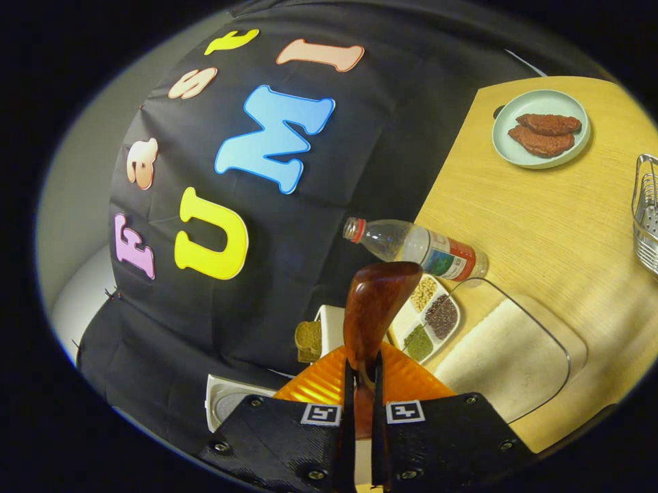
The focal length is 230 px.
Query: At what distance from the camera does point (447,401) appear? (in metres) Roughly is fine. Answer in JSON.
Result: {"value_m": 0.06}
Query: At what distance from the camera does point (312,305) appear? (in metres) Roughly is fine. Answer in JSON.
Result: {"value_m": 0.78}
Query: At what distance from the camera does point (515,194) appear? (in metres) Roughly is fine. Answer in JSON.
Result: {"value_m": 0.23}
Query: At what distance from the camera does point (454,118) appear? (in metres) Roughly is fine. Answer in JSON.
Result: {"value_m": 0.47}
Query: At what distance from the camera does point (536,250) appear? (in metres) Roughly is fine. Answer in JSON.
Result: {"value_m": 0.18}
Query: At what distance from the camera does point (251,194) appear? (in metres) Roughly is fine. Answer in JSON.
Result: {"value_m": 0.63}
